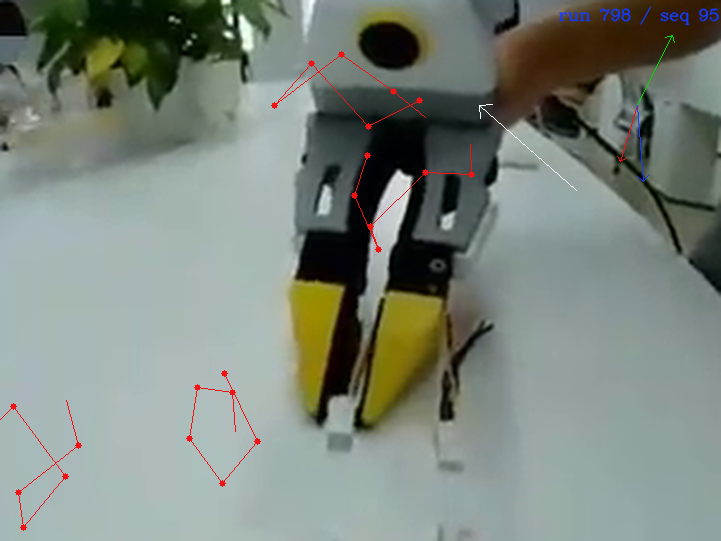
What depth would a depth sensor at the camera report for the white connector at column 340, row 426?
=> 6.6 inches
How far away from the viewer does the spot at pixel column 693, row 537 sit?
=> 4.7 inches
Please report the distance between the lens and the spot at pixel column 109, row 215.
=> 16.1 inches
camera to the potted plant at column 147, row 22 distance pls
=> 22.4 inches
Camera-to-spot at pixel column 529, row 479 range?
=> 5.9 inches
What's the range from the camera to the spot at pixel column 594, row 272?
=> 11.4 inches
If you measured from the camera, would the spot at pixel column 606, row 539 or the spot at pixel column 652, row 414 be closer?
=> the spot at pixel column 606, row 539
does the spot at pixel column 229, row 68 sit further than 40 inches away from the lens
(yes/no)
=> no
